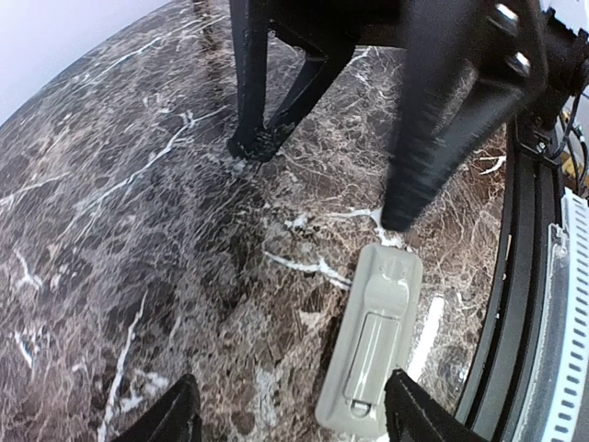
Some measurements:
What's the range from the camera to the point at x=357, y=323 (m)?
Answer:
About 0.189 meters.
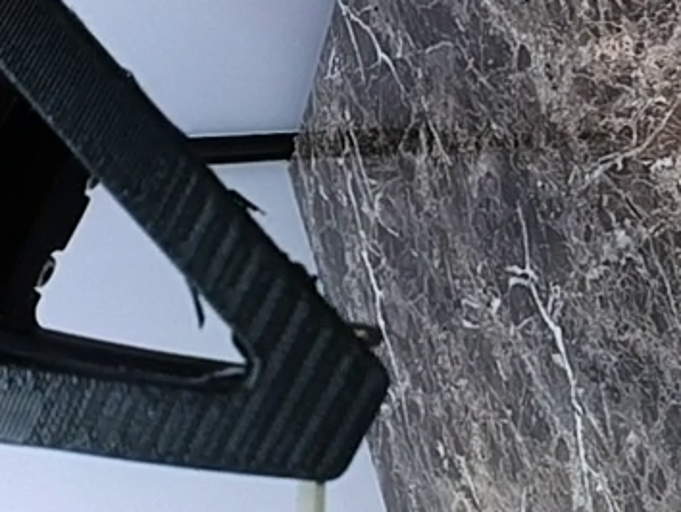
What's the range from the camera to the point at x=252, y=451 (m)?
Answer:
About 0.071 meters.
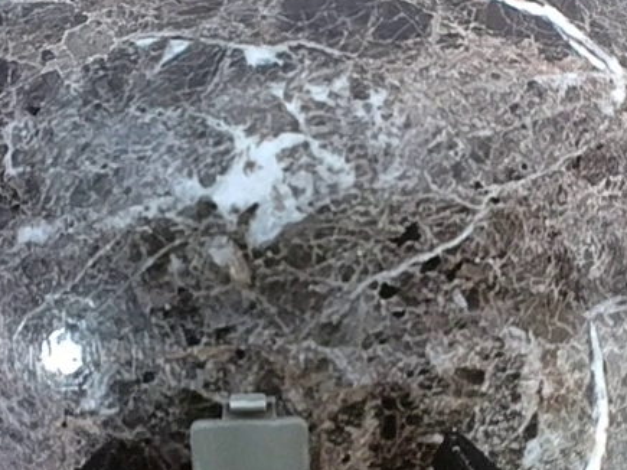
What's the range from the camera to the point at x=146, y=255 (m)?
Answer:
About 0.108 meters.
